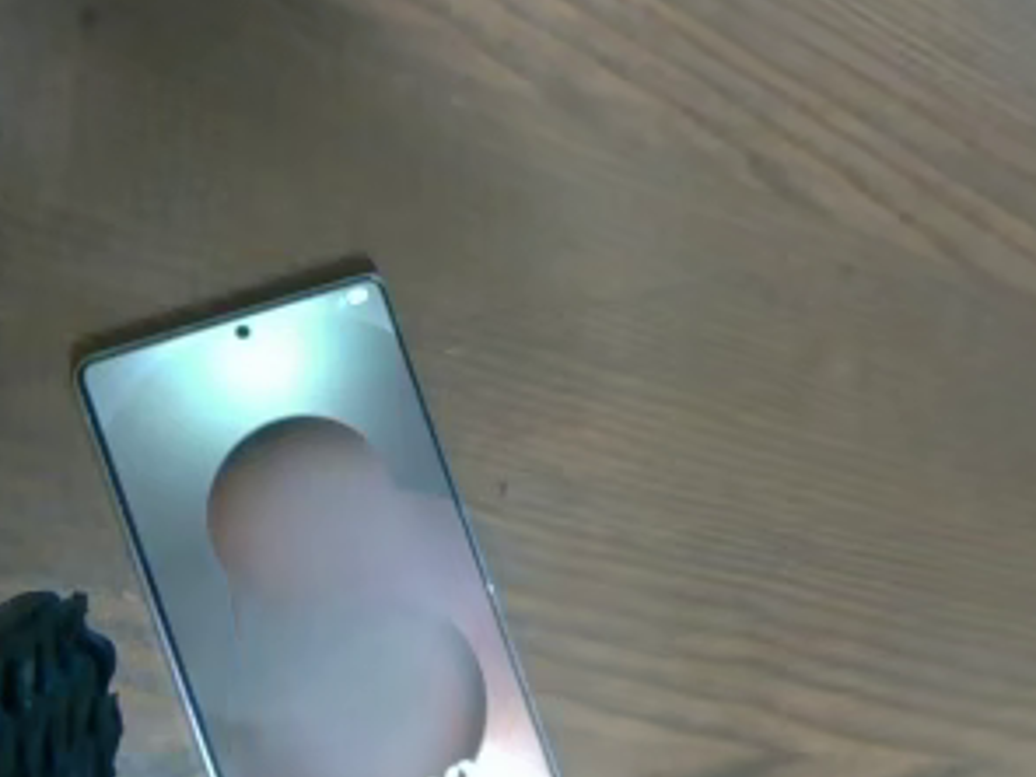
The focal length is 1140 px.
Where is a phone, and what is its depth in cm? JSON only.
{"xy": [330, 617], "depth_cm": 27.9}
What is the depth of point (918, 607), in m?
0.398
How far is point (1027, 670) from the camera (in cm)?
42.2
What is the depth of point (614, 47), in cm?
37.2
